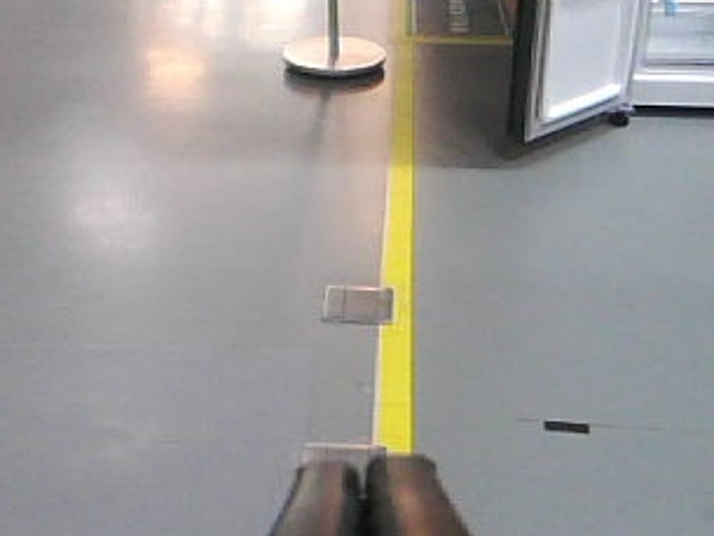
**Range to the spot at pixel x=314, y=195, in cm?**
232.3 cm.

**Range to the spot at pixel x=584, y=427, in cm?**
164.2 cm.

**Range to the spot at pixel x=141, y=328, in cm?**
186.5 cm.

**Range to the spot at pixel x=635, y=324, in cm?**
189.2 cm.

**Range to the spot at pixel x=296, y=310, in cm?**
192.0 cm.

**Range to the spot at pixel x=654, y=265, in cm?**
206.6 cm.

